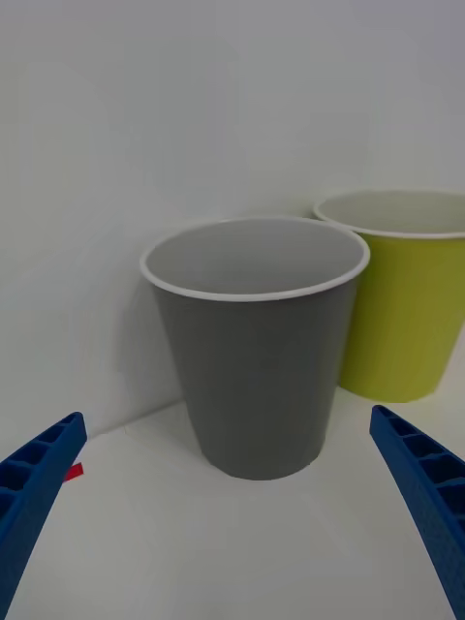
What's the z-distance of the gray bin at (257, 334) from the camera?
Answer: 29.0 cm
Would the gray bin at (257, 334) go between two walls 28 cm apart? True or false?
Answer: true
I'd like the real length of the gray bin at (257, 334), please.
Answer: 27.4 cm
